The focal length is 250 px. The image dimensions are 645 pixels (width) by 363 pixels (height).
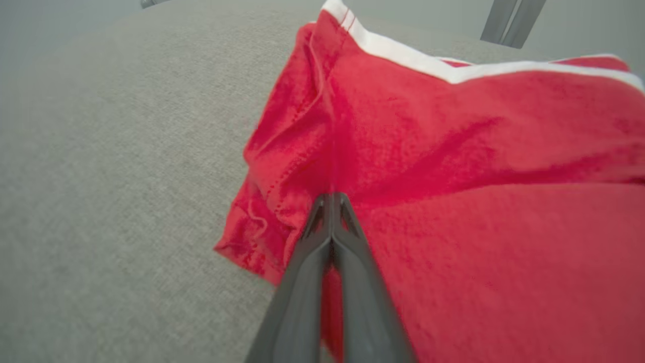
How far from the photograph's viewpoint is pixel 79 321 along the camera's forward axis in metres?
0.108

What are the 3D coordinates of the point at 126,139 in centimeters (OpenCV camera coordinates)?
(-13.9, -2.9, 17.3)

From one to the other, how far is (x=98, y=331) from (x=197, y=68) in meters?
0.205

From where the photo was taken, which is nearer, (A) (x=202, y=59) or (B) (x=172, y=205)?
(B) (x=172, y=205)

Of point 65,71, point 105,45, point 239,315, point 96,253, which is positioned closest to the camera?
point 239,315

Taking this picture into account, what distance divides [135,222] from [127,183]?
31 mm

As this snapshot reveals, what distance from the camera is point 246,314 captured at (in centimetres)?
10.2

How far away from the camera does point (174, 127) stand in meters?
0.175

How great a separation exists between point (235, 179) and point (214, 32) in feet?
0.721

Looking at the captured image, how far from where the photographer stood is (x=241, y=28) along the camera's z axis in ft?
0.887

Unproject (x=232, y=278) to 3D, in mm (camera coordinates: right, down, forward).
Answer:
(-41, 44, 111)

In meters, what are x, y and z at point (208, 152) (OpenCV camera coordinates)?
(-0.072, -0.018, 0.157)

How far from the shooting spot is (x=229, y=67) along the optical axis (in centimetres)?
21.8

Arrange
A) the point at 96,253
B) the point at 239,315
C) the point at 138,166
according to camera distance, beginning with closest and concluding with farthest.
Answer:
the point at 239,315 < the point at 96,253 < the point at 138,166

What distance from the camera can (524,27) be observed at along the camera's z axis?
416 millimetres

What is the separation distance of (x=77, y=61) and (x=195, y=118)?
22.9 cm

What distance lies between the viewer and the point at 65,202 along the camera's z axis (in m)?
0.147

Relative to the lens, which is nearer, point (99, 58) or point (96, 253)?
point (96, 253)

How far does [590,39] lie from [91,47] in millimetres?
721

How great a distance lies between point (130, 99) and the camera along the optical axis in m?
0.203

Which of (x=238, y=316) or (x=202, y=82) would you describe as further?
(x=202, y=82)

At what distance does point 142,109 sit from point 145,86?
35 mm

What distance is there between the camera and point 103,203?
14.3 centimetres
